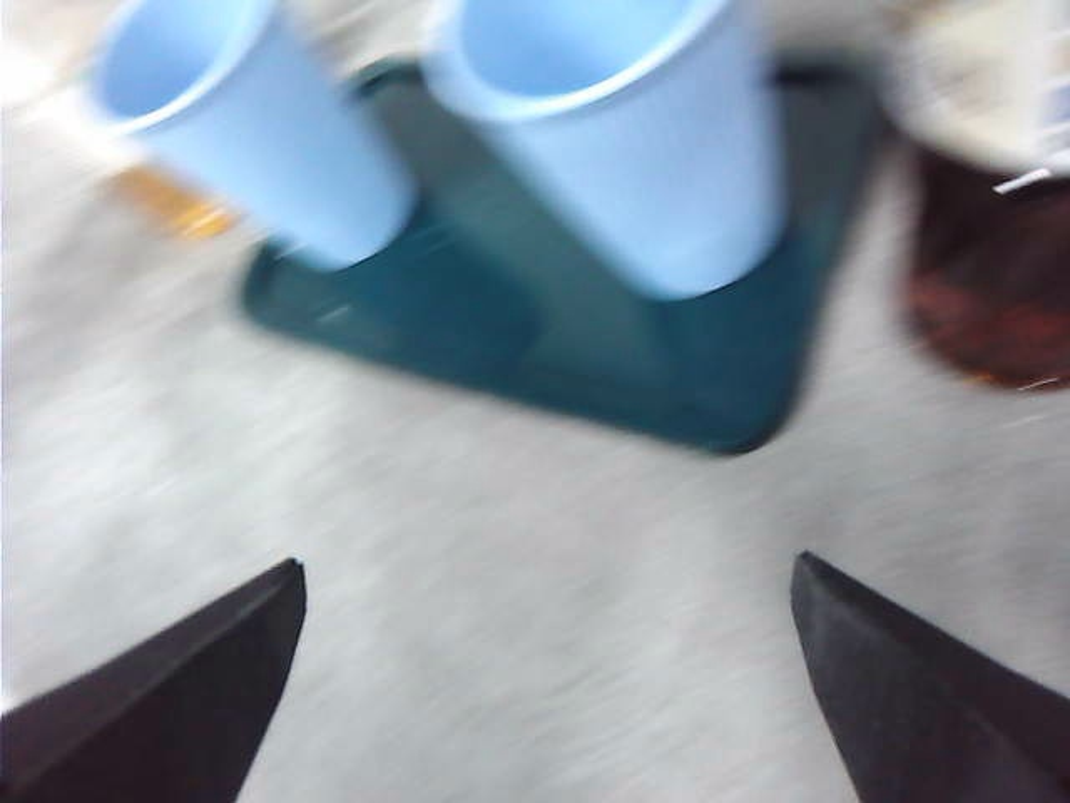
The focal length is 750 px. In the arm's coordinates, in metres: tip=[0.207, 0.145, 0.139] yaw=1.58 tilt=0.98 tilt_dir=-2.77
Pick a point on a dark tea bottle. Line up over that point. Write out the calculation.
Dark tea bottle: at (987, 268)
Spot straight below the gripper: (740, 689)
Error right in the picture ≈ 0.082 m
Error up in the picture ≈ 0.079 m
Picture right, in the arm's axes = (cos(yaw), sin(yaw)) = (cos(1.58), sin(1.58)) = (-0.009, 1.000)
Picture up, in the arm's axes = (-sin(yaw), cos(yaw)) = (-1.000, -0.009)
Move = error right * picture right + error up * picture up = 0.082 * (-0.009, 1.000) + 0.079 * (-1.000, -0.009) = (-0.080, 0.081) m
New position = tip + move = (0.207, 0.145) + (-0.080, 0.081) = (0.127, 0.226) m
Length of the move = sqrt((-0.080)^2 + 0.081^2) = 0.114 m
Lined up before moving (within 0.02 m)? 0.114 >= 0.02, so no
